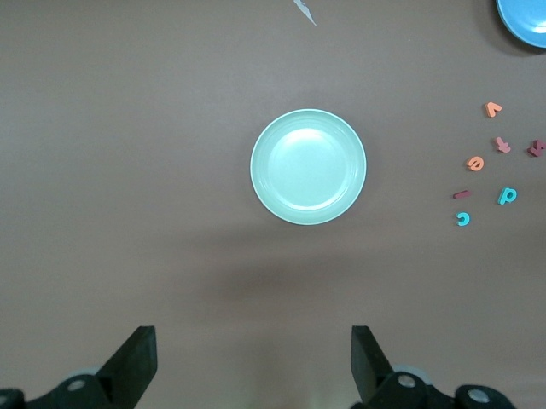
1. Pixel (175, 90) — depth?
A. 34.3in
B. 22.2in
B
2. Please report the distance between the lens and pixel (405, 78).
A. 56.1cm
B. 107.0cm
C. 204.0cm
A
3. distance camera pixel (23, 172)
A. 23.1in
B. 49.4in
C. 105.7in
A
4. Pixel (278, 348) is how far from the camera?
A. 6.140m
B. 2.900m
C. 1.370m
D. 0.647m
D
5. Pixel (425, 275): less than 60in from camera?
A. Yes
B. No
A
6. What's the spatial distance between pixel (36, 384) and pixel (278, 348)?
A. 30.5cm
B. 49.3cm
B
